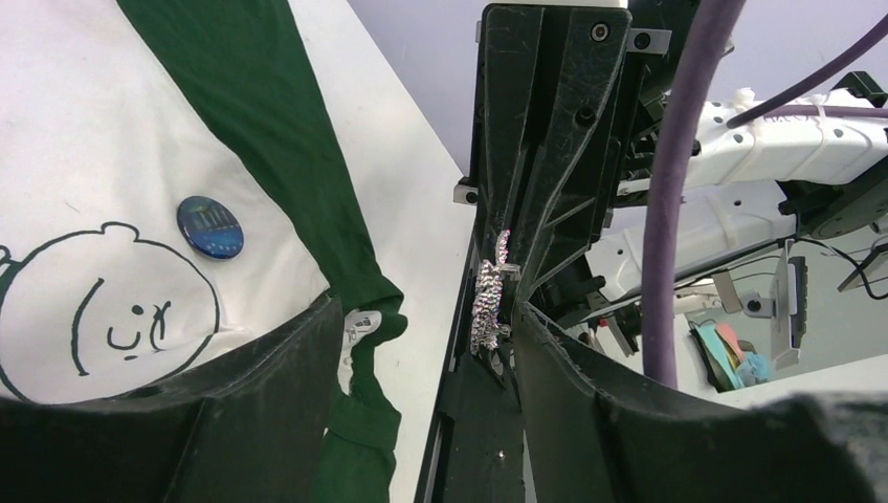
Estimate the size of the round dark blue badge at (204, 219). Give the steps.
True size ≈ 4.4 cm
Edge pixels: (189, 197), (230, 258)
Apparent size = √((230 - 189)² + (258 - 197)²) = 73 px
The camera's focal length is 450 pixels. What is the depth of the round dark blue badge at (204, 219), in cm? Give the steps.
Distance from the camera = focal length · true size / apparent size = 450 · 4.4 / 73 = 27.1 cm
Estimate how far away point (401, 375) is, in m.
0.387
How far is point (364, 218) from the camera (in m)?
0.434
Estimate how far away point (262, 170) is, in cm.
33.7
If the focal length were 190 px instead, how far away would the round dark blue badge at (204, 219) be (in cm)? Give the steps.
Distance from the camera = focal length · true size / apparent size = 190 · 4.4 / 73 = 11.5 cm
